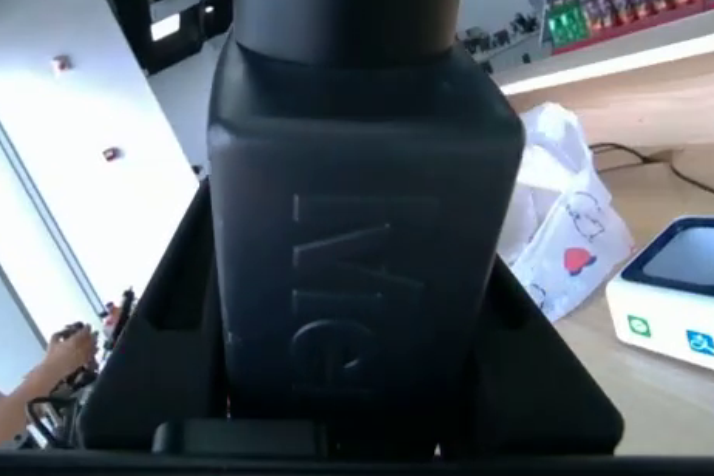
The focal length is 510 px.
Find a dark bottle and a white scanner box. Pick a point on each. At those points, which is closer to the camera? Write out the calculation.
Dark bottle: at (367, 129), depth ≈ 5.5 cm
White scanner box: at (693, 294), depth ≈ 35.8 cm
Depths: 5.5 < 35.8
Closer: dark bottle
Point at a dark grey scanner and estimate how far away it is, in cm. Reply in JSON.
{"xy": [339, 343], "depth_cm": 6.9}
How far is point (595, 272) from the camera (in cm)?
48.8
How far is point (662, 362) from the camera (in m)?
0.390
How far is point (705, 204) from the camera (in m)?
0.554
